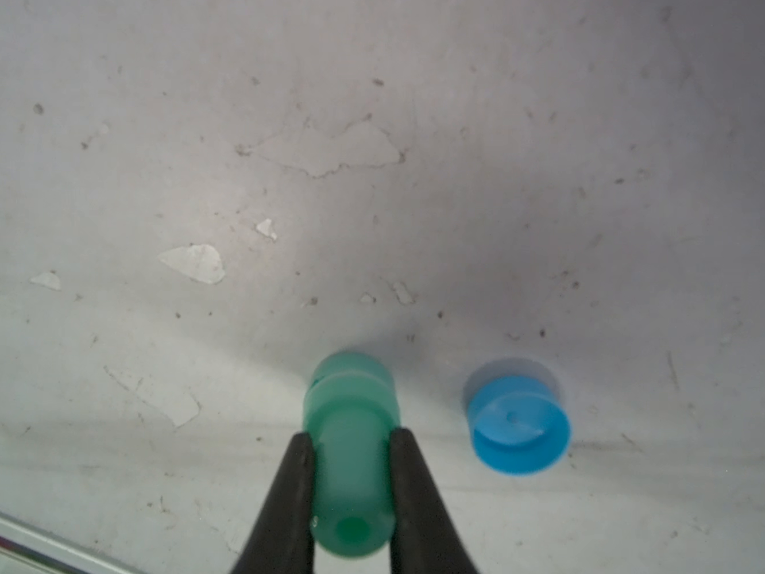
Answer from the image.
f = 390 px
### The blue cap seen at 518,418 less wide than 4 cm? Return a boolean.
true

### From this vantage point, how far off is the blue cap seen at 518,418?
I'd say 4.3 in.

